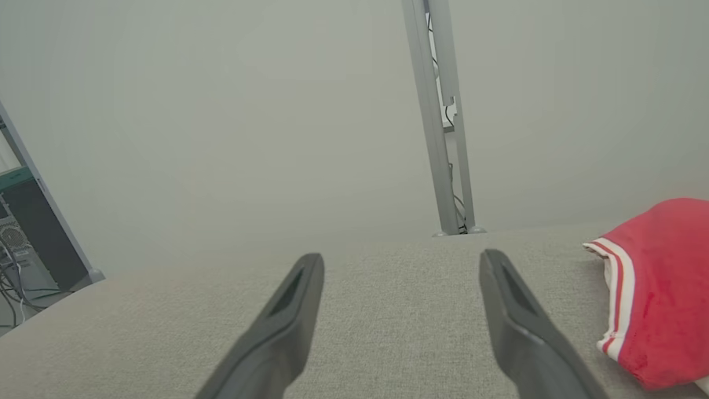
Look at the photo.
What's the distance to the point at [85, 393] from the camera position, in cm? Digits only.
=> 34.4
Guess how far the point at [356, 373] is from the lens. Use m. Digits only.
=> 0.288
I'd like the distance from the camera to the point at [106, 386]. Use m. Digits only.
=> 0.346
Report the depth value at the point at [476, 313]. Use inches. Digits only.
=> 11.8
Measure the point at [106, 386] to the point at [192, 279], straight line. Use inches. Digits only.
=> 7.2
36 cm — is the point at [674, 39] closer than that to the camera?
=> nope
